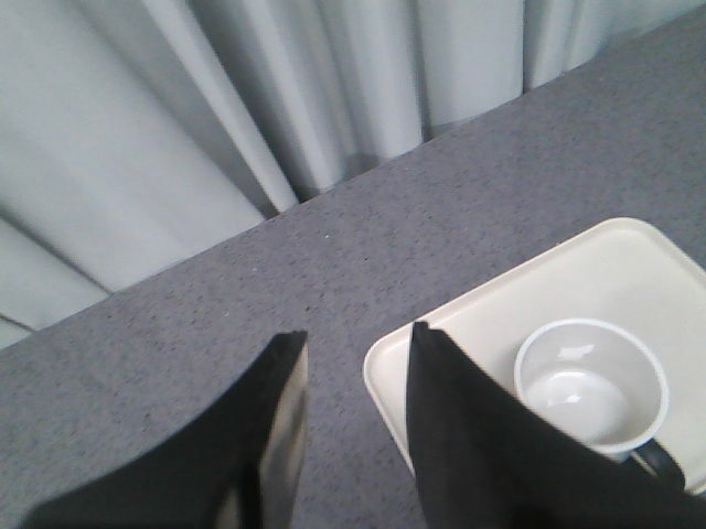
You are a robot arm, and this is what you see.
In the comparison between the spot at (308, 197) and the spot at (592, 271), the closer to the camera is the spot at (592, 271).
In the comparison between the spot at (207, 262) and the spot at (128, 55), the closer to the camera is the spot at (128, 55).
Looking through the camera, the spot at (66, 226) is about 52.9 centimetres away.
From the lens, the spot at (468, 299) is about 50.0 centimetres away.
